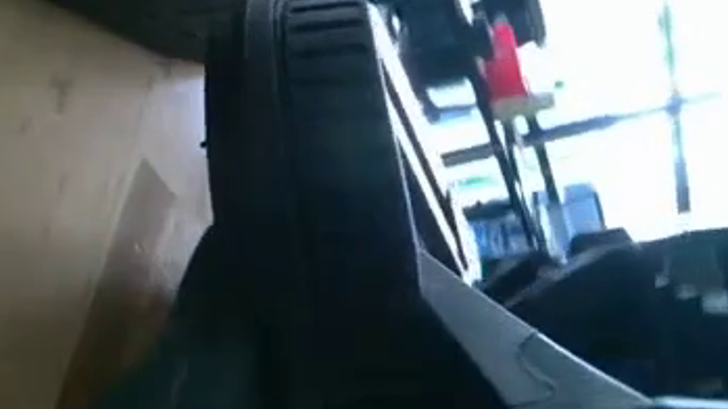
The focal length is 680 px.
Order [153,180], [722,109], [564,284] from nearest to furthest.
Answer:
[153,180] → [564,284] → [722,109]

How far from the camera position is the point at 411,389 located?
0.082m

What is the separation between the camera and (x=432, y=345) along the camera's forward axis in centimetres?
7.9

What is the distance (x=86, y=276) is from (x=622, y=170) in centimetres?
398.0

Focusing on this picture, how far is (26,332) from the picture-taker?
5.81 inches

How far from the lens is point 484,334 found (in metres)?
0.079

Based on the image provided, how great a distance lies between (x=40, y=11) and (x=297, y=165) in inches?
5.03

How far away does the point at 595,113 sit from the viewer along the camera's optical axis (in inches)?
152.29

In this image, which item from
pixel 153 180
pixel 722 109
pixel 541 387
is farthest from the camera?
pixel 722 109

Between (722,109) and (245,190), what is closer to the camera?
(245,190)

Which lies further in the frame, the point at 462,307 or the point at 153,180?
the point at 153,180

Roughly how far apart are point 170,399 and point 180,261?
6.33 inches

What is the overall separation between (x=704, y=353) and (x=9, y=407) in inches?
9.16

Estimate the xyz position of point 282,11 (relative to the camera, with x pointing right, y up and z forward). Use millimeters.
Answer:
(-12, 27, 94)

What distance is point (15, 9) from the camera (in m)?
0.162

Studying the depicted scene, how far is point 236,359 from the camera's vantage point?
70 mm

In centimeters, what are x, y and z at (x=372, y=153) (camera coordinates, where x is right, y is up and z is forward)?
(0.1, 0.6, 8.5)

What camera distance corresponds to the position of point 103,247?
18.0 centimetres

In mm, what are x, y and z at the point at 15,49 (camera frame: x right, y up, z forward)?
(-89, 40, 161)

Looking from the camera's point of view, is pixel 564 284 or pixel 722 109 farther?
pixel 722 109

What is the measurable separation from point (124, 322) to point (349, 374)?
12.0cm

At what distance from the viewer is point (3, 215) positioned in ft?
0.481

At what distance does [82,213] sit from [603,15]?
3876 millimetres
